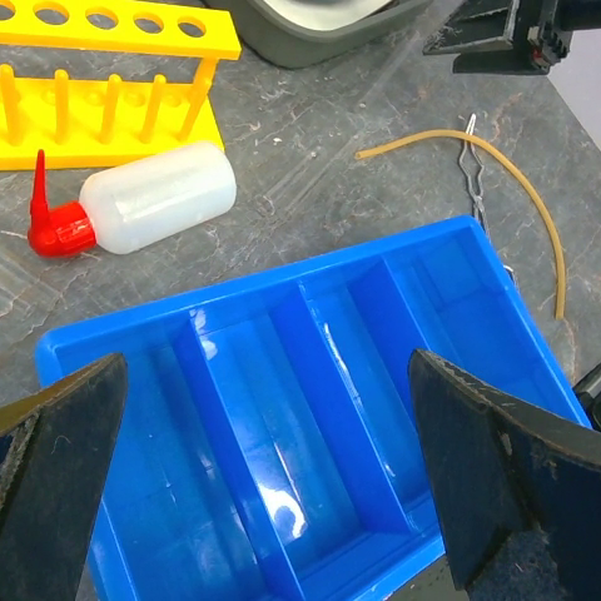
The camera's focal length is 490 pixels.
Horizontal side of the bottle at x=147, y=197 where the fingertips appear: right
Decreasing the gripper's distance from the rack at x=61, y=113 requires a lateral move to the left.
